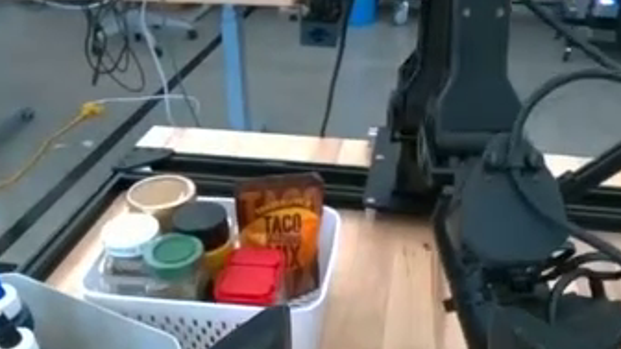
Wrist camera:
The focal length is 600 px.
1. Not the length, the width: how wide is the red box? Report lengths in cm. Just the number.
5.2
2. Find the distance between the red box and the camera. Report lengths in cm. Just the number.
47.1
